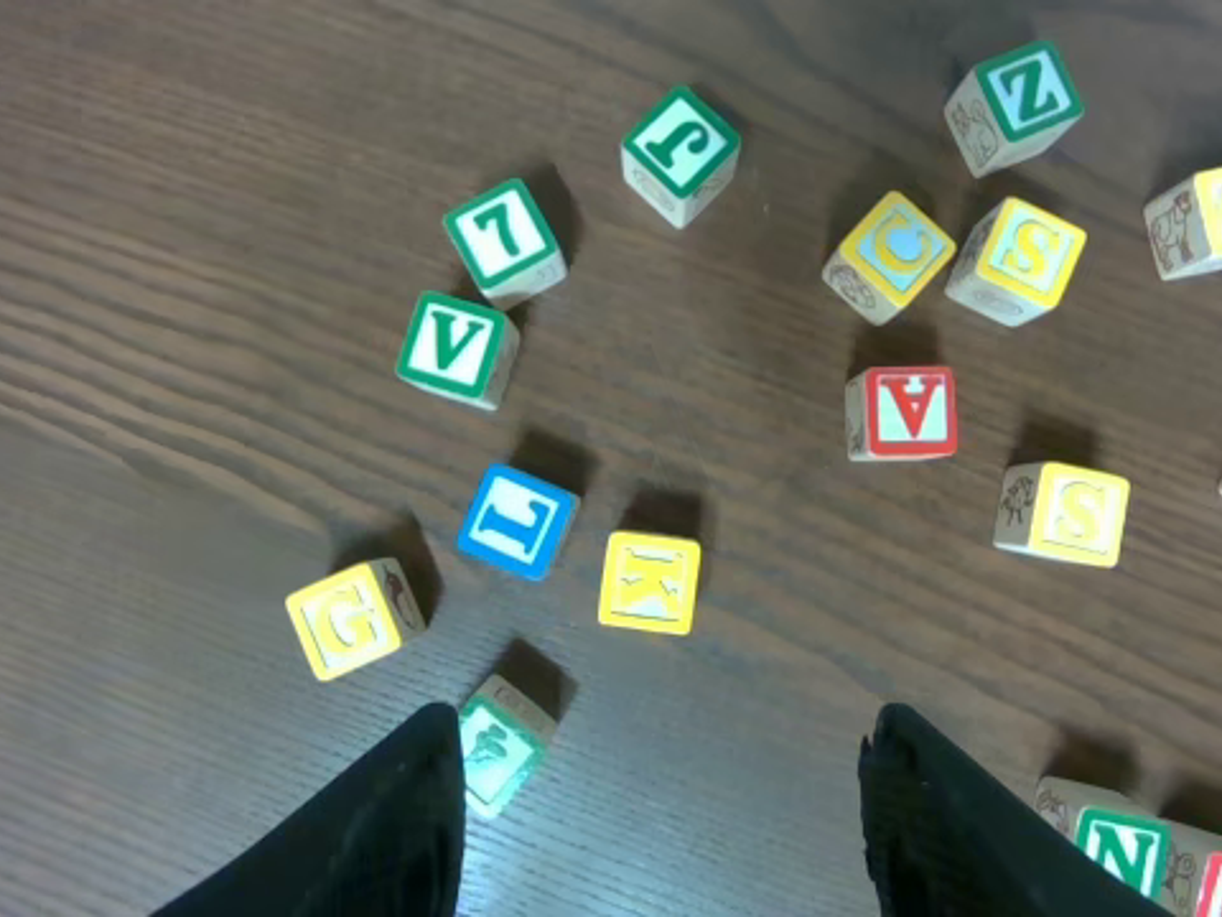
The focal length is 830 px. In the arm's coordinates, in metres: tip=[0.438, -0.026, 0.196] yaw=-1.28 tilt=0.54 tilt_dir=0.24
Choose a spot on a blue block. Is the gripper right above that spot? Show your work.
Blue block: pixel (518, 520)
Going straight down, the gripper lands at: (638, 612)
Offset right in the picture ≈ -0.039 m
Offset up in the picture ≈ 0.028 m
Picture right, in the arm's axes = (cos(yaw), sin(yaw)) = (cos(-1.28), sin(-1.28)) = (0.287, -0.958)
Picture up, in the arm's axes = (-sin(yaw), cos(yaw)) = (0.958, 0.287)
Move = offset right · picture right + offset up · picture up = -0.039 · (0.287, -0.958) + 0.028 · (0.958, 0.287) = (0.016, 0.045) m
New position = tip + move = (0.438, -0.026) + (0.016, 0.045) = (0.454, 0.019) m
Length of the move = √(0.016² + 0.045²) = 0.048 m
Lined up (within 0.02 m)? 0.048 ≥ 0.02, so no
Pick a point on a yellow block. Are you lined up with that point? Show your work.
Yellow block: pixel (655, 561)
Going straight down, the gripper lands at: (638, 612)
Offset right in the picture ≈ 0.006 m
Offset up in the picture ≈ 0.015 m
Picture right, in the arm's axes = (cos(yaw), sin(yaw)) = (cos(-1.28), sin(-1.28)) = (0.287, -0.958)
Picture up, in the arm's axes = (-sin(yaw), cos(yaw)) = (0.958, 0.287)
Move = offset right · picture right + offset up · picture up = 0.006 · (0.287, -0.958) + 0.015 · (0.958, 0.287) = (0.016, -0.001) m
New position = tip + move = (0.438, -0.026) + (0.016, -0.001) = (0.454, -0.027) m
Length of the move = √(0.016² + (-0.001)²) = 0.016 m
Lined up (within 0.02 m)? 0.016 < 0.02, so yes
